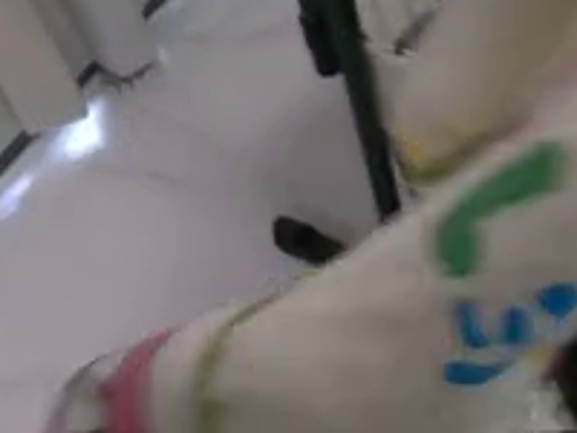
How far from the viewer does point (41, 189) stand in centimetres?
143.9

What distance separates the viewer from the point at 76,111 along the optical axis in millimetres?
1465

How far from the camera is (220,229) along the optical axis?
1333 millimetres

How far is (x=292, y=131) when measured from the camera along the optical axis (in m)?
1.405

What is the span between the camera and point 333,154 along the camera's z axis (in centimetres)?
136.6

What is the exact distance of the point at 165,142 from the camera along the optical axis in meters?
1.442

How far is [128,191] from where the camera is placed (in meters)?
1.403

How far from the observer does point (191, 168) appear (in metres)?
1.405
